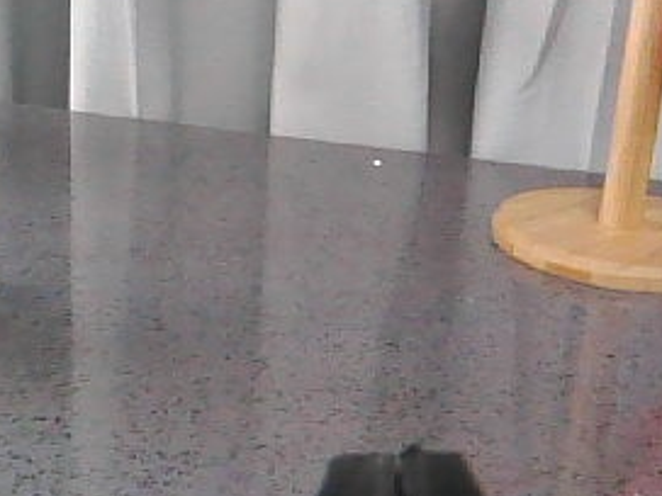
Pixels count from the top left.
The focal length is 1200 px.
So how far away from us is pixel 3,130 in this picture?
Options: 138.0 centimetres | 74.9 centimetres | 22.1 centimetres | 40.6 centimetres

74.9 centimetres

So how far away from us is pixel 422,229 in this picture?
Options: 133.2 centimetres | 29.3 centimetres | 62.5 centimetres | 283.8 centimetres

62.5 centimetres

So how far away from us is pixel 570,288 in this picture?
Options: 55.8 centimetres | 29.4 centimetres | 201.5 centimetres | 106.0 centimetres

55.8 centimetres

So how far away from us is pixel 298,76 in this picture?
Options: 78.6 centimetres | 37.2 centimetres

78.6 centimetres

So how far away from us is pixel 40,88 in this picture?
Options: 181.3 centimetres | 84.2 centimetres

84.2 centimetres

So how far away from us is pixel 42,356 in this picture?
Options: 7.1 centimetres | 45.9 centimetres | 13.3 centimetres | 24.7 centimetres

45.9 centimetres

